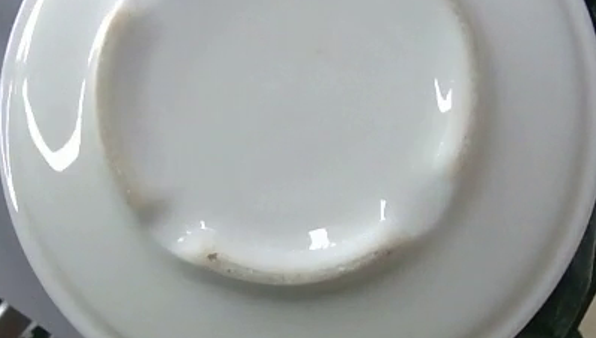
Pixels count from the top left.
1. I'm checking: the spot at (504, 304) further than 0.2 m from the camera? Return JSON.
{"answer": false}
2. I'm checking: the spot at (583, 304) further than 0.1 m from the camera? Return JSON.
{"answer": true}
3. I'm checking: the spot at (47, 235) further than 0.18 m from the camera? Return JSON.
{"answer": false}
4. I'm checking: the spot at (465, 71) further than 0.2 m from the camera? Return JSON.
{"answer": false}
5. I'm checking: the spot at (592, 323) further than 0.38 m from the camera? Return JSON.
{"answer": true}
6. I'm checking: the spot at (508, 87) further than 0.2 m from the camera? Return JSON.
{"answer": false}
